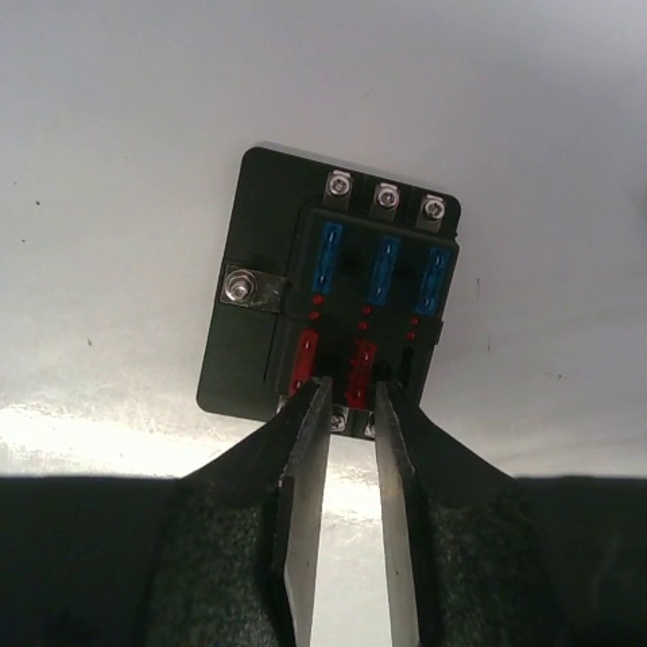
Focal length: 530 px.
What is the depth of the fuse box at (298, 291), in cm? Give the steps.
True size ~ 7.1 cm
Endpoints: (218, 275), (443, 320)
Size in pixels = sqrt((443 - 218)**2 + (320 - 275)**2) = 229 px
Depth = focal length * true size / size in pixels = 530 * 7.1 / 229 = 16.4 cm
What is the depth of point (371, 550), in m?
0.194
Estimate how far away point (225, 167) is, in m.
0.163
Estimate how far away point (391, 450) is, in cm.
11.2
